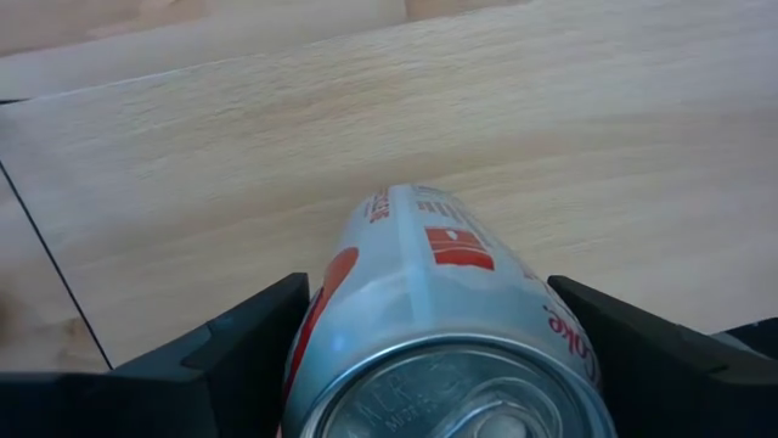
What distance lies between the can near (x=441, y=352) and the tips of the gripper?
It measures 5 cm.
